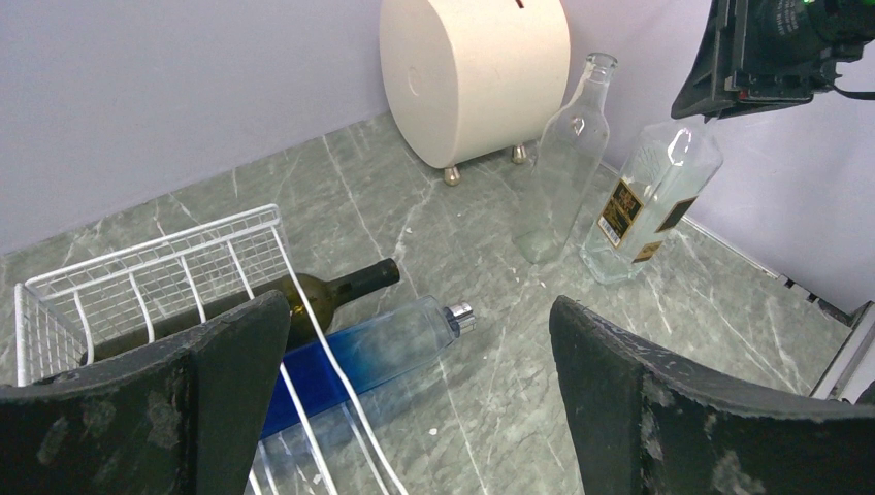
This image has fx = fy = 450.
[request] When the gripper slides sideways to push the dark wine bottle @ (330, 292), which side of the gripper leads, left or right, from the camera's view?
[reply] left
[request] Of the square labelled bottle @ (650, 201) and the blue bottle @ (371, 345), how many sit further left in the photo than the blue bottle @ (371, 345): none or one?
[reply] none
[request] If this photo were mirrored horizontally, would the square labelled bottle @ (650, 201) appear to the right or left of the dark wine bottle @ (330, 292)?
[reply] left
